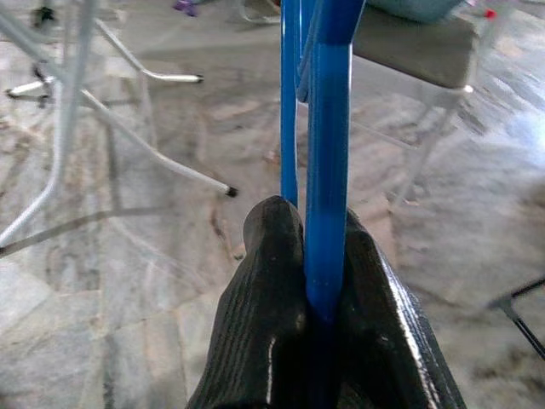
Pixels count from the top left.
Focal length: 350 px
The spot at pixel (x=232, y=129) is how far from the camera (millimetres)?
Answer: 1089 millimeters
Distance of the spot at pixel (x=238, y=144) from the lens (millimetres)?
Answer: 1057 millimeters
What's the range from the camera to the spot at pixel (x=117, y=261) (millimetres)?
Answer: 835 millimeters
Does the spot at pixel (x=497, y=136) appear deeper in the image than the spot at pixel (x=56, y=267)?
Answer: yep
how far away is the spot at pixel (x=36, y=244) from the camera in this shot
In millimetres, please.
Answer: 838 millimeters
